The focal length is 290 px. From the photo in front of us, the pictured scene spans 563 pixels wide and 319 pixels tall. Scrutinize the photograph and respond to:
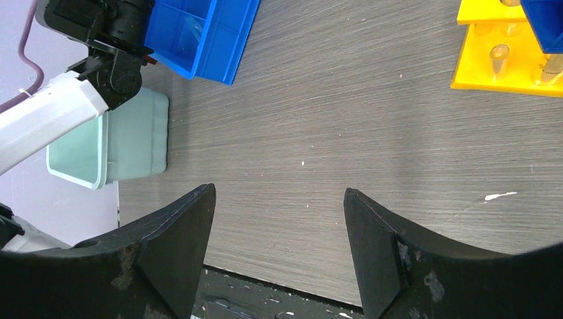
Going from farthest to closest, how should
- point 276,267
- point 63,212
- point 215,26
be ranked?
1. point 63,212
2. point 276,267
3. point 215,26

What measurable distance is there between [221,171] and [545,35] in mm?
466

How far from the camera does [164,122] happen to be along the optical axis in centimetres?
61.3

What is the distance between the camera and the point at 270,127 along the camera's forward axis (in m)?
0.46

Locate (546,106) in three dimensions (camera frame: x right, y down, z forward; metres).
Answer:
(0.247, -0.049, 0.266)

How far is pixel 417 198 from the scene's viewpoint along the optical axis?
0.33 m

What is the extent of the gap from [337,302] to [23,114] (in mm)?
462

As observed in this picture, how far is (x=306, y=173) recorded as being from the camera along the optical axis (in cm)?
42.2

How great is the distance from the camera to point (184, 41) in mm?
585

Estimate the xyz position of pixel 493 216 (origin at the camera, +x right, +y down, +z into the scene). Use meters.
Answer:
(0.215, 0.058, 0.290)

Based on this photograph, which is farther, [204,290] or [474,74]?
[204,290]

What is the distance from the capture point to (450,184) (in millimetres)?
313

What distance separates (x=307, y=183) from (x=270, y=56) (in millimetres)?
209

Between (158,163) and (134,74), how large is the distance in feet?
0.80

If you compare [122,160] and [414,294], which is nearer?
[414,294]

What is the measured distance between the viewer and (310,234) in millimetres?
420

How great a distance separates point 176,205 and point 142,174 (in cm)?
52.3

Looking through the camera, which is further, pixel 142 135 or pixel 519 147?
pixel 142 135

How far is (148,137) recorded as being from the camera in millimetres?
581

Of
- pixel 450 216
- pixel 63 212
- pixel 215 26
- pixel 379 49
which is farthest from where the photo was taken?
pixel 63 212

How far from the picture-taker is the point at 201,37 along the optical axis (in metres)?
0.42

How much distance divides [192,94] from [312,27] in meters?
0.28

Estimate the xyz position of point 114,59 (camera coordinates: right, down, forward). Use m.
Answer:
(-0.224, -0.134, 0.387)
